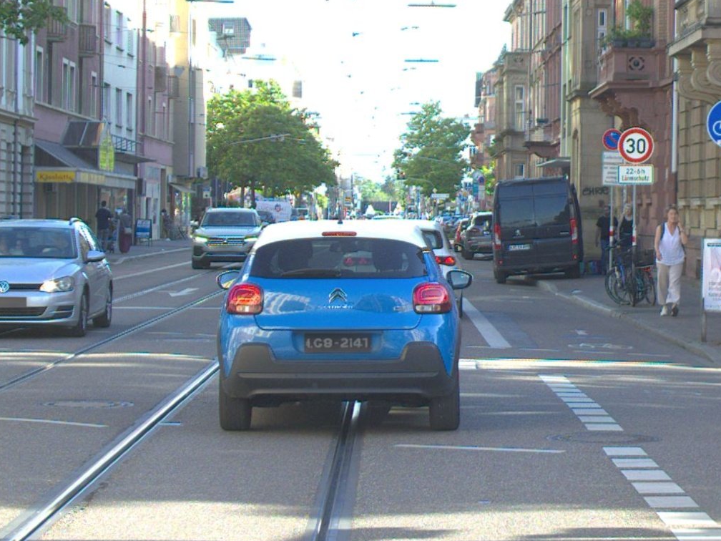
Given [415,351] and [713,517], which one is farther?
[415,351]

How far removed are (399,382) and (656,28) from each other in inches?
1720

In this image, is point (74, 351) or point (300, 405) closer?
point (300, 405)

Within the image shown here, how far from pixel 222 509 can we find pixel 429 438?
4250 millimetres

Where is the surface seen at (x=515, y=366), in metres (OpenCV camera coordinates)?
(1.59, 0.97, 25.17)

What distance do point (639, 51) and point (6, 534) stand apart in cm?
4797

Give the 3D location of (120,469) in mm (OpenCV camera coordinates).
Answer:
(-1443, 1185, 14783)

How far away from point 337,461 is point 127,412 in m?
3.74

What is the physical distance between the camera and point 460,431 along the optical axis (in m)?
16.7

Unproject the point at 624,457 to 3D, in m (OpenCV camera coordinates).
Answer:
(1.65, 1.16, 15.32)

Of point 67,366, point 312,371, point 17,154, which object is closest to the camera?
point 312,371

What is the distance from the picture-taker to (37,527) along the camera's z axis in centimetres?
1192

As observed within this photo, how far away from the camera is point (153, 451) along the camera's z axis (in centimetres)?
1581

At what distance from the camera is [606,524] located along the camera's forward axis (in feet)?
39.0

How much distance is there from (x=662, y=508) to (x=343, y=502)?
1.78 metres

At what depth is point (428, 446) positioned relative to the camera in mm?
16094

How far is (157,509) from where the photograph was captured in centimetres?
1270

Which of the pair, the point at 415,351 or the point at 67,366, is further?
the point at 67,366

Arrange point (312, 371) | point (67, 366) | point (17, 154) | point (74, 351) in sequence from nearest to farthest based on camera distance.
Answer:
point (312, 371) → point (67, 366) → point (74, 351) → point (17, 154)

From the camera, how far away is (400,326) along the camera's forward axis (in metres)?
16.4

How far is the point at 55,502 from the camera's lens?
12911 millimetres

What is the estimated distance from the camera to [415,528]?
12.0 m

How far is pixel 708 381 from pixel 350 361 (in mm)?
7945
